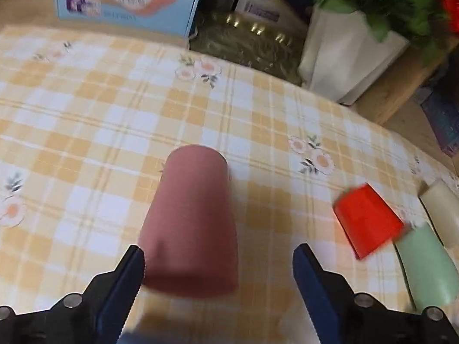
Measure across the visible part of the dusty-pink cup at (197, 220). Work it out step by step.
Physical span: about 5.9 cm
Edges: (143, 224), (233, 219)
Span in the image = sqrt((233 - 143)^2 + (224 - 219)^2) = 90 px
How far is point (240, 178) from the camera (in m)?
0.261
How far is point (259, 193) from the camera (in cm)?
25.8
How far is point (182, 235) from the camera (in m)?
0.147
